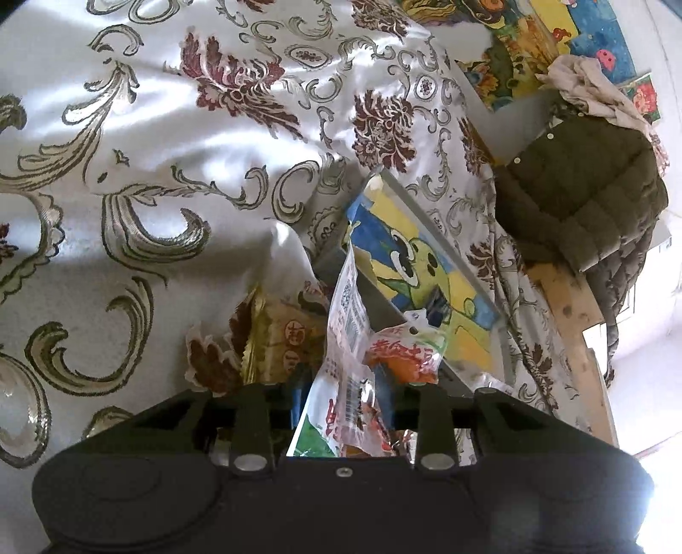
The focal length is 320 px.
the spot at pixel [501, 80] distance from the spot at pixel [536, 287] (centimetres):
74
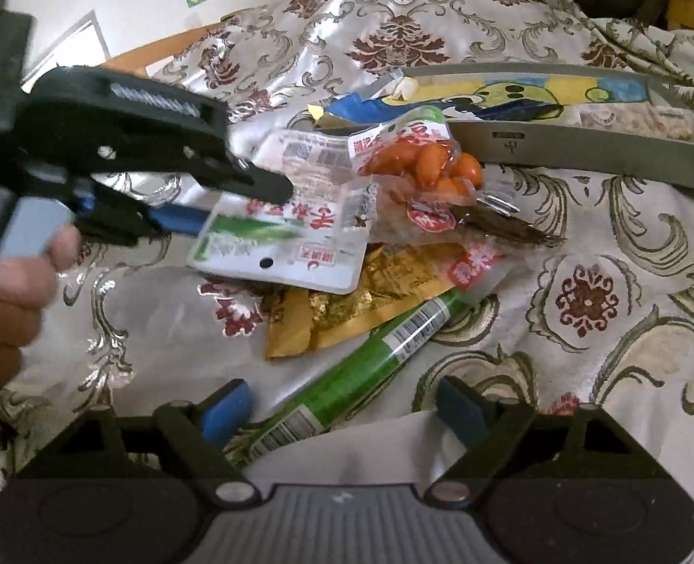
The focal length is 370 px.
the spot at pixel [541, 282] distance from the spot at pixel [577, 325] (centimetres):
3
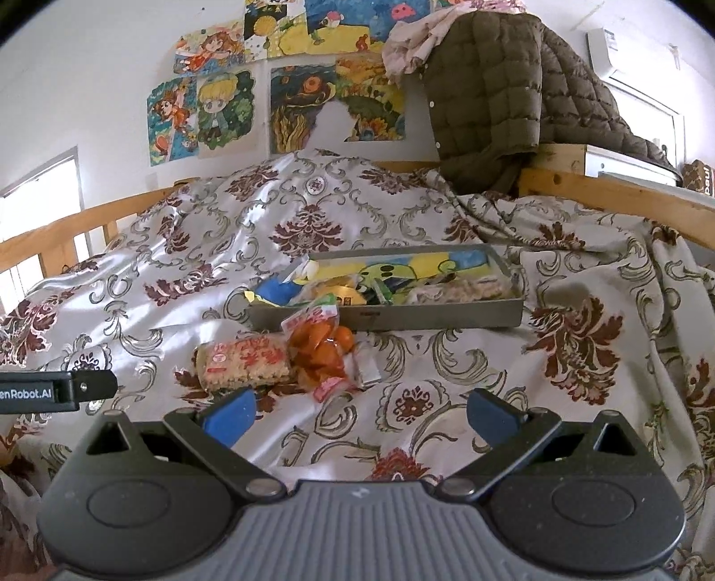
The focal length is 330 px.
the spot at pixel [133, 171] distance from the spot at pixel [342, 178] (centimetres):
107
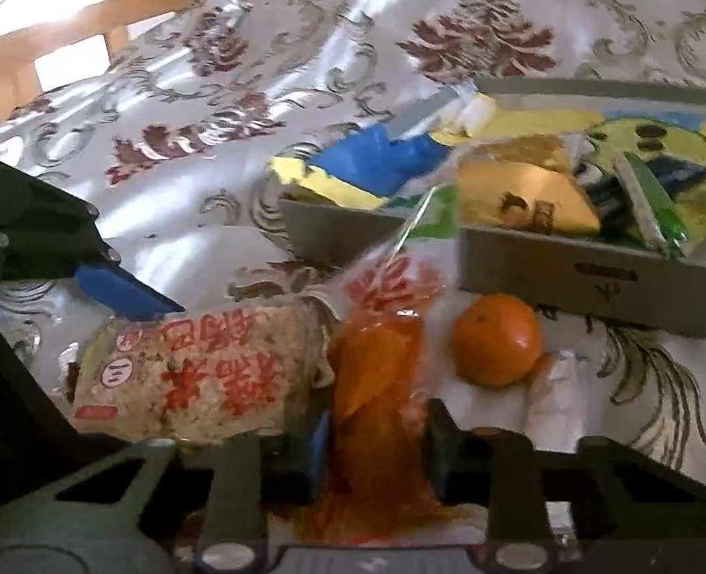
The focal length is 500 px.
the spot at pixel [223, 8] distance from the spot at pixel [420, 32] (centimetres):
32
